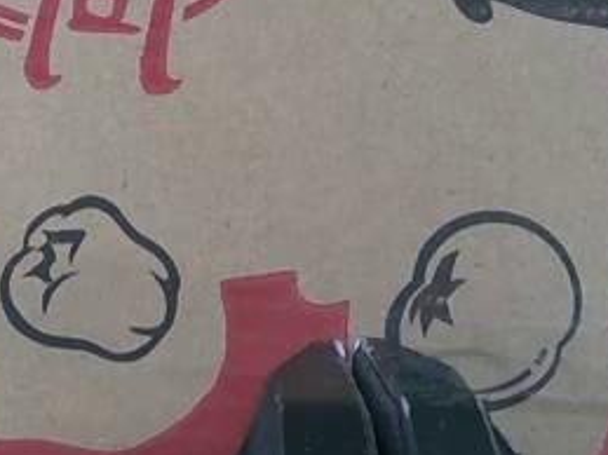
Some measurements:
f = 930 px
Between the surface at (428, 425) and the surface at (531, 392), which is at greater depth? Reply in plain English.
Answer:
The surface at (531, 392), I'd say.
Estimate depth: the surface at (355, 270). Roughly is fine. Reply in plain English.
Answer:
I'd say 11 centimetres.
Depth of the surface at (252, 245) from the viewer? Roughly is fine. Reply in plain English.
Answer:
11 centimetres, roughly.
